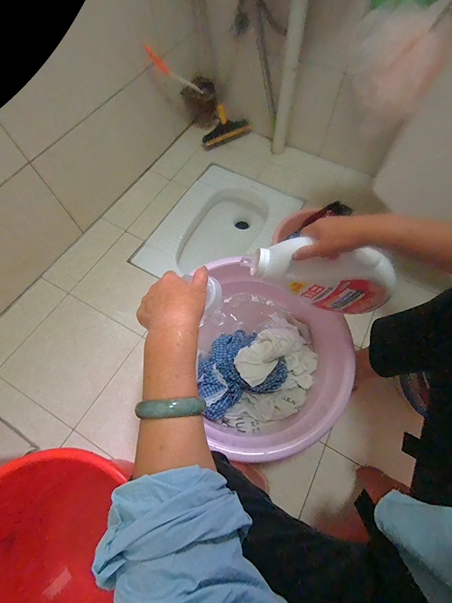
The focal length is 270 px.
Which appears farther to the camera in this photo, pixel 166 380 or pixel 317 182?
pixel 317 182

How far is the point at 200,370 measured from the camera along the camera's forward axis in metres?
0.695

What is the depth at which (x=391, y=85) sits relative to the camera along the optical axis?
1.656ft

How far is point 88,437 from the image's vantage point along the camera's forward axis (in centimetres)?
68.8

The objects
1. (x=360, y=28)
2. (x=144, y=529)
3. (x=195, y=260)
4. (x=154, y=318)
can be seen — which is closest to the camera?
(x=144, y=529)

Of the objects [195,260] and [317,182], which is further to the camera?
[195,260]

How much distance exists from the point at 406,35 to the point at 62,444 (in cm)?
110.8

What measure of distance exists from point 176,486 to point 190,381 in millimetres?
82

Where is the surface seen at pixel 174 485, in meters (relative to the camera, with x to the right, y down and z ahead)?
(-0.040, 0.141, 0.206)

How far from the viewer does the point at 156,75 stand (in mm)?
899

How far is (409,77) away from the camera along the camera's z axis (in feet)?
1.573

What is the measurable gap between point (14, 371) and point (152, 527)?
0.777m

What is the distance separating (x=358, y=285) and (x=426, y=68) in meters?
0.382

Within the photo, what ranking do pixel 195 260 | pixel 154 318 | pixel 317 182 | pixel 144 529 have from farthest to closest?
pixel 195 260 > pixel 317 182 > pixel 154 318 > pixel 144 529

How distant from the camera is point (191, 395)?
250 mm

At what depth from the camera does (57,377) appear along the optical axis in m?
0.753

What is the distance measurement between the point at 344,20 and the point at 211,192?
58.8 centimetres

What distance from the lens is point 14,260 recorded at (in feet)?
2.603

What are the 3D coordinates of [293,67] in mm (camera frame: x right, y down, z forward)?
(216, -749, 864)

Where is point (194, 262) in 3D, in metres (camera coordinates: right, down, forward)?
(-0.133, -0.167, 1.144)

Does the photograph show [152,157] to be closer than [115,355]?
No

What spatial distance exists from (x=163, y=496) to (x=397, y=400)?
0.711 meters

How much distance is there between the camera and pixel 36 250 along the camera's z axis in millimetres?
831
